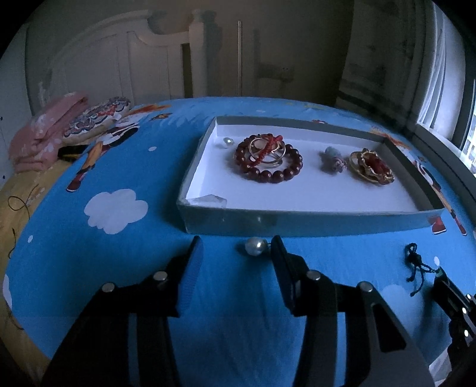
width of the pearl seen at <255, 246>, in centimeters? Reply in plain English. The real width of the pearl seen at <255, 246> is roughly 1.5 cm.
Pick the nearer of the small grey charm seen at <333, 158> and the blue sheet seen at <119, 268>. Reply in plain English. Between the blue sheet seen at <119, 268> and the small grey charm seen at <333, 158>, the nearer to the camera turns out to be the blue sheet.
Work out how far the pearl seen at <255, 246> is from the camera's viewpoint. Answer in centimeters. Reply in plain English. Seen from the camera, the pearl seen at <255, 246> lies at a depth of 12.1 cm.
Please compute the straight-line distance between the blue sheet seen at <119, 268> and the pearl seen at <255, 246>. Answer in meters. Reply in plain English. A string stretched from the blue sheet seen at <119, 268> to the pearl seen at <255, 246> would measure 0.105 m.
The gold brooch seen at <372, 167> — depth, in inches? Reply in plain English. The camera is separated from the gold brooch seen at <372, 167> by 7.1 in.
